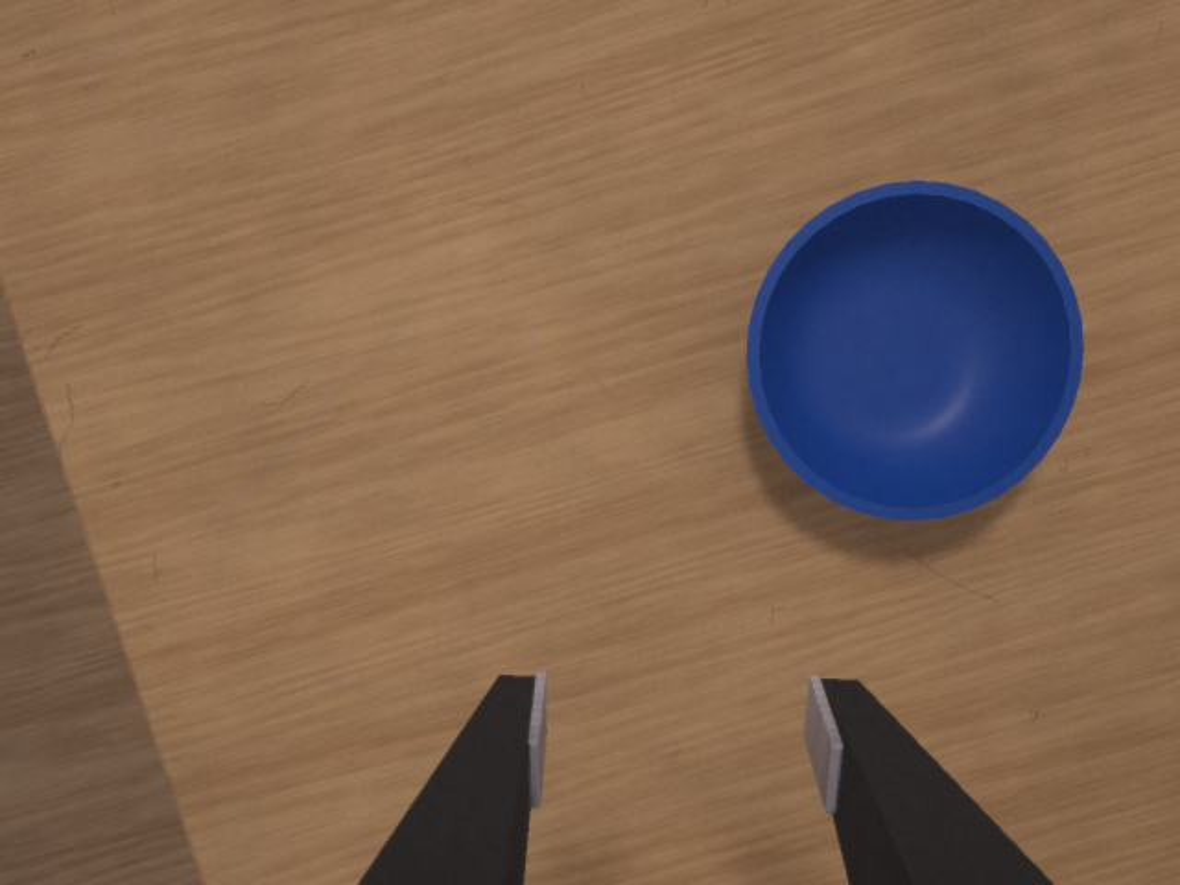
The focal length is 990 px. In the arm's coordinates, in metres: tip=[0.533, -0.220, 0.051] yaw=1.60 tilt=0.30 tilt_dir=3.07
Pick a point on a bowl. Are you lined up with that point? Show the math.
Bowl: pixel (915, 351)
Spot straight below the gripper: (632, 558)
Error right in the image ≈ 0.070 m
Error up in the image ≈ 0.053 m
Image right, in the arm's axes = (cos(yaw), sin(yaw)) = (cos(1.60), sin(1.60)) = (-0.029, 1.000)
Image up, in the arm's axes = (-sin(yaw), cos(yaw)) = (-1.000, -0.029)
Move = error right × image right + error up × image up = 0.070 × (-0.029, 1.000) + 0.053 × (-1.000, -0.029) = (-0.055, 0.068) m
Goal = tip + move = (0.533, -0.220) + (-0.055, 0.068) = (0.478, -0.152) m
Length of the move = √((-0.055)² + 0.068²) = 0.087 m
Lined up (within 0.02 m)? 0.087 ≥ 0.02, so no
